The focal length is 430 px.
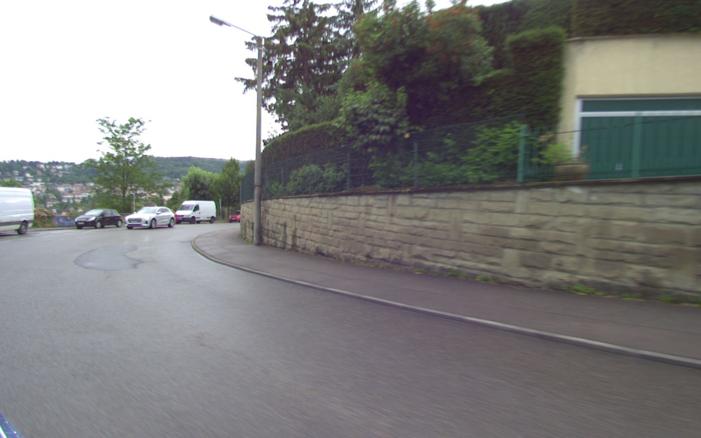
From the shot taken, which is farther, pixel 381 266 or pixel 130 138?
pixel 130 138

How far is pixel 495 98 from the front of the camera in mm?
8993

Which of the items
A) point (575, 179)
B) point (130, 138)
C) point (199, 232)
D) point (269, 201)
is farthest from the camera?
point (130, 138)

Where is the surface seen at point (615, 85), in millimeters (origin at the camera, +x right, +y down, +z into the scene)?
(4896, -2412, 8089)

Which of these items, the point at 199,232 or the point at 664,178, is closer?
the point at 664,178

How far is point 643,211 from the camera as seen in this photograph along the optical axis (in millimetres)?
6699

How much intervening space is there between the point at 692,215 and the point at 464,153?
435cm

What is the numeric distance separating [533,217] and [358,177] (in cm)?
570

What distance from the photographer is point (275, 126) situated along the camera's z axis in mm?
23109

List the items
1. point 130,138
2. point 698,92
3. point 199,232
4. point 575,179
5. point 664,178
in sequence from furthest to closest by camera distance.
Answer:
point 130,138
point 199,232
point 698,92
point 575,179
point 664,178

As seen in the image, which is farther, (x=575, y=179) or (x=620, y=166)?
(x=620, y=166)

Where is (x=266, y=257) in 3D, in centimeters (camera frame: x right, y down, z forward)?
(-238, 107, 1200)

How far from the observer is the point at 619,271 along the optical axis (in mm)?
6932

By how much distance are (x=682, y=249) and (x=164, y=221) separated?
1262 inches

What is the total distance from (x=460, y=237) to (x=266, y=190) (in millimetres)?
10650

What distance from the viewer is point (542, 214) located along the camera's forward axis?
7672mm

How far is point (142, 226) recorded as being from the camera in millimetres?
29420

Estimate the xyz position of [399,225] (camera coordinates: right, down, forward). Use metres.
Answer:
(1.14, 0.15, 10.08)

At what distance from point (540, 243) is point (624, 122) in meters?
2.81

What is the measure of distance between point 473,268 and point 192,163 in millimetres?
55187

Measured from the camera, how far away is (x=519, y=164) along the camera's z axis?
8799 mm

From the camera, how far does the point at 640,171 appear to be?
22.3ft

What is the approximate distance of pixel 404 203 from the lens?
9.93 meters
